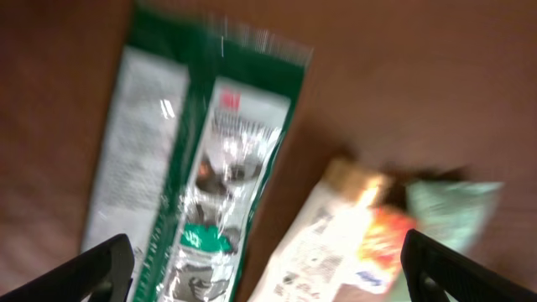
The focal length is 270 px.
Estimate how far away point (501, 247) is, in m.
0.287
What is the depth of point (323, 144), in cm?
24.7
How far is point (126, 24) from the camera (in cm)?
21.3
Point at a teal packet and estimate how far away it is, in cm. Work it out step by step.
Location: (211, 72)
Edges: (103, 141), (266, 182)
Span in the image = sqrt((266 - 103)^2 + (182 - 141)^2) = 168 px
Actual span ≈ 13.8 cm
Distance from the camera = focal length * actual span / span in the image = 270 * 13.8 / 168 = 22.2 cm
